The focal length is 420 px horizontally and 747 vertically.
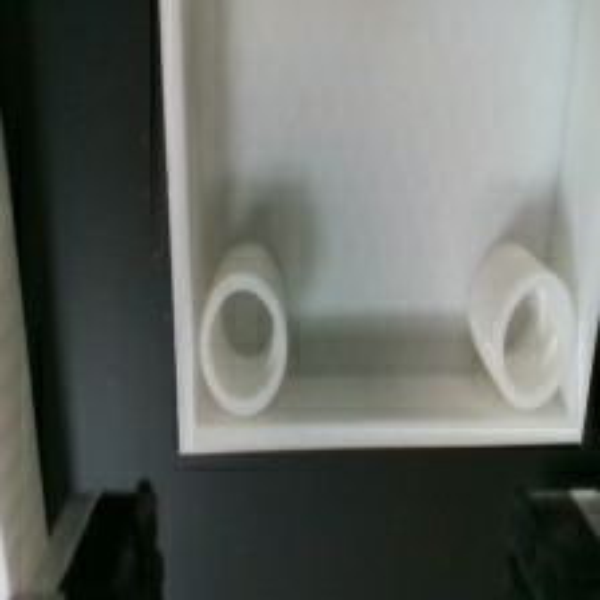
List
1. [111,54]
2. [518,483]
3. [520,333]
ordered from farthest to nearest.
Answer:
[518,483]
[520,333]
[111,54]

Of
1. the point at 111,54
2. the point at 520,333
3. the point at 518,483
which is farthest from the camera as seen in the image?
the point at 518,483

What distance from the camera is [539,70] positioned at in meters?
0.174

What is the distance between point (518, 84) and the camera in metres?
0.174

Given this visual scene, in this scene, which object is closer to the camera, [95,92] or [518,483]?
[95,92]

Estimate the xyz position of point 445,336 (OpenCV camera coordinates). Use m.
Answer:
(0.064, 0.010, 0.192)

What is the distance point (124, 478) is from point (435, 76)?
0.544 feet

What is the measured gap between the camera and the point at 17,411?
0.544 feet

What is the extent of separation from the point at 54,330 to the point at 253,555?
0.105 metres

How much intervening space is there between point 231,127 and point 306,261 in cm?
4.4

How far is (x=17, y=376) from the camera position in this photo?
16.8 centimetres

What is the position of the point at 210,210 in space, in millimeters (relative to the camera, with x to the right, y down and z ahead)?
(-39, -20, 174)

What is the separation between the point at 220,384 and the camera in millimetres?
160

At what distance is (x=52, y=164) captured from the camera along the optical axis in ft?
0.551

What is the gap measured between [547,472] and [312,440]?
0.129 metres

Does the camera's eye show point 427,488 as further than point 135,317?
Yes

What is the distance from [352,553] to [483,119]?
0.423 feet

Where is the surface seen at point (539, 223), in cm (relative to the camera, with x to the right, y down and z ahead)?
(10.3, -1.8, 18.6)

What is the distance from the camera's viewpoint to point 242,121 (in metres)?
0.169

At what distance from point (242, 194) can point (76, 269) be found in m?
0.071

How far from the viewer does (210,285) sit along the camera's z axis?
0.177 metres

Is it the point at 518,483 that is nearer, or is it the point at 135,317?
the point at 135,317

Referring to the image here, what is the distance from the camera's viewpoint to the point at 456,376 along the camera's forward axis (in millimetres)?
194
